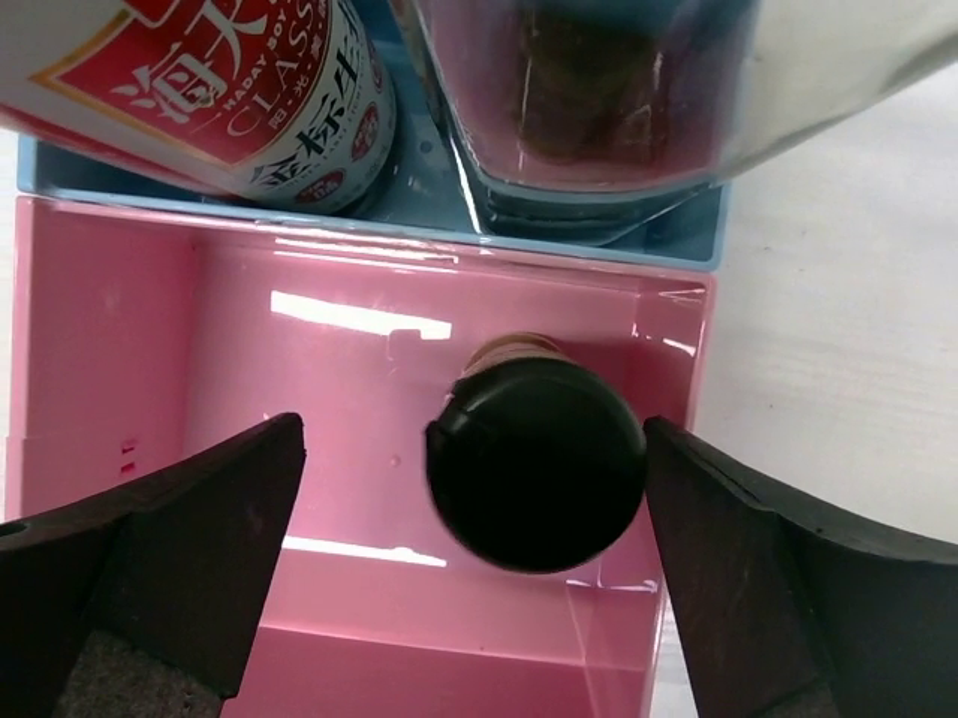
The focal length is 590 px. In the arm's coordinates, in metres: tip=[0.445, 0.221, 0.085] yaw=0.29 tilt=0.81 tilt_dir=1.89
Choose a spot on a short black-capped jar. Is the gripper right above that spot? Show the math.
Short black-capped jar: pixel (538, 465)
Going straight down, the gripper lands at: (469, 429)
Gap right in the picture: about 0.016 m
Gap up in the picture: about 0.001 m
Picture right, in the arm's axes = (cos(yaw), sin(yaw)) = (cos(0.29), sin(0.29)) = (0.958, 0.286)
Picture up, in the arm's axes = (-sin(yaw), cos(yaw)) = (-0.286, 0.958)
Move = gap right * picture right + gap up * picture up = 0.016 * (0.958, 0.286) + 0.001 * (-0.286, 0.958) = (0.015, 0.006) m
New position = tip + move = (0.445, 0.221) + (0.015, 0.006) = (0.460, 0.227) m
Distance to move = sqrt(0.015^2 + 0.006^2) = 0.016 m
Lined up (within 0.02 m)? 0.016 < 0.02, so yes
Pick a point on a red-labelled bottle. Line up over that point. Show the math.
Red-labelled bottle: pixel (226, 90)
Going straight down, the gripper lands at: (469, 429)
Gap right in the picture: about -0.035 m
Gap up in the picture: about 0.065 m
Picture right, in the arm's axes = (cos(yaw), sin(yaw)) = (cos(0.29), sin(0.29)) = (0.958, 0.286)
Picture up, in the arm's axes = (-sin(yaw), cos(yaw)) = (-0.286, 0.958)
Move = gap right * picture right + gap up * picture up = -0.035 * (0.958, 0.286) + 0.065 * (-0.286, 0.958) = (-0.052, 0.052) m
New position = tip + move = (0.445, 0.221) + (-0.052, 0.052) = (0.393, 0.273) m
Distance to move = sqrt((-0.052)^2 + 0.052^2) = 0.074 m
Lined up already (within 0.02 m)? 0.074 >= 0.02, so no
